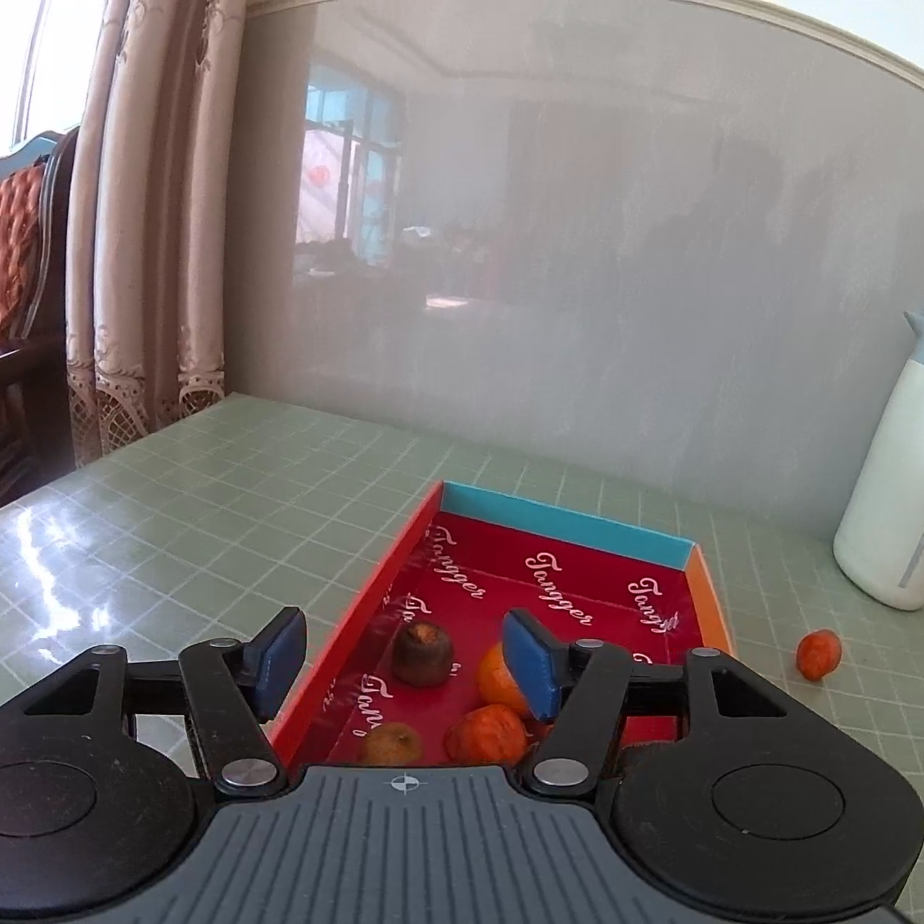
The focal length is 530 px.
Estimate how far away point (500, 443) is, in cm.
56.4
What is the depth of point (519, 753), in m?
0.194
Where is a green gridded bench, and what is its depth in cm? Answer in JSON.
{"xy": [229, 498], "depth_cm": 39.1}
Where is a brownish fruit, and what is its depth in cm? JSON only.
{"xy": [392, 743], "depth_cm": 18.8}
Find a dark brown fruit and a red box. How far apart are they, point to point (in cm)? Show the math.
Dark brown fruit: pixel (422, 652), depth: about 24.0 cm
Red box: pixel (549, 562), depth: about 32.4 cm
Gap in the image plane: about 8.8 cm
Depth gap = 32.4 - 24.0 = 8.4 cm
Total distance = sqrt(gap in the image plane^2 + depth gap^2) = sqrt(8.8^2 + 8.4^2) = 12.2 cm
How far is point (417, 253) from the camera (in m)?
0.524
